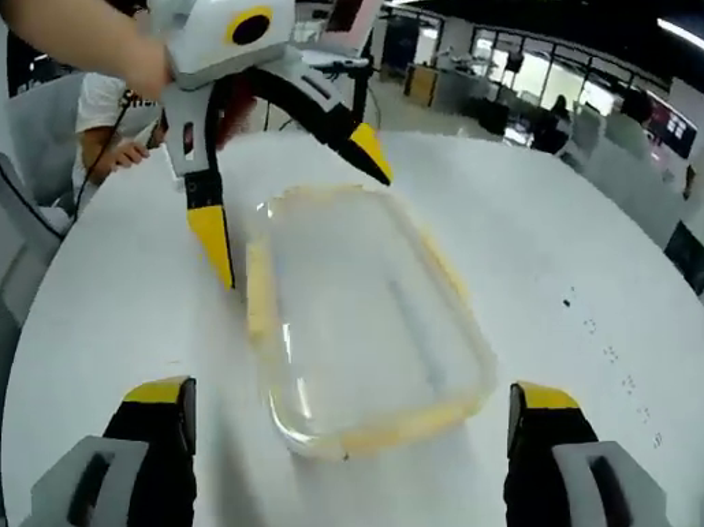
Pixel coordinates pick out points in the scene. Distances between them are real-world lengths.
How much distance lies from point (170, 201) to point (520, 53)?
520.3cm

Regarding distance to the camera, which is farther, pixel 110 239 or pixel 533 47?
pixel 533 47

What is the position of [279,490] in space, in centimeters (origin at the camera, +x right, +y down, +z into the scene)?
(-4.0, 13.1, 12.4)

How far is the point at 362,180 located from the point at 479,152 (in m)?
0.365

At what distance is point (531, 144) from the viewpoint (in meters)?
3.629

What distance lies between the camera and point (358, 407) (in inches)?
6.61

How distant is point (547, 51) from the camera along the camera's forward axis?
2982 mm

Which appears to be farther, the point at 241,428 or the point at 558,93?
the point at 558,93

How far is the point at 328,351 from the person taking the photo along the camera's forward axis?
0.197m

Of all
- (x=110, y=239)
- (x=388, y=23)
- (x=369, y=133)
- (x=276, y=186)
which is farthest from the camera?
(x=388, y=23)

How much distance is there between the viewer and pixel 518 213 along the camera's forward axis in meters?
0.393

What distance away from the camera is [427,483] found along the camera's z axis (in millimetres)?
134

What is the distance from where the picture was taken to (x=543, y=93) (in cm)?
337.3

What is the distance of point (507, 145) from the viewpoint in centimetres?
70.6

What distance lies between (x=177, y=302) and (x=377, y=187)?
0.948 feet

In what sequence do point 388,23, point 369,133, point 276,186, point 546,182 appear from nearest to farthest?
point 369,133
point 276,186
point 546,182
point 388,23

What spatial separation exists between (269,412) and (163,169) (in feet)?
1.388

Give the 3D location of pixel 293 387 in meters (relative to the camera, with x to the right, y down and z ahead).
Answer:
(-0.038, 0.081, 0.174)

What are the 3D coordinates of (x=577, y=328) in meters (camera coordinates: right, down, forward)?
(0.239, 0.070, 0.234)

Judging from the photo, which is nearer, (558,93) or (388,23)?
(558,93)

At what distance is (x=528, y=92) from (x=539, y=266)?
16.576 ft

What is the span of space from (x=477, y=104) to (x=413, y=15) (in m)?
2.181

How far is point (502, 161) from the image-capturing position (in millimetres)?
575
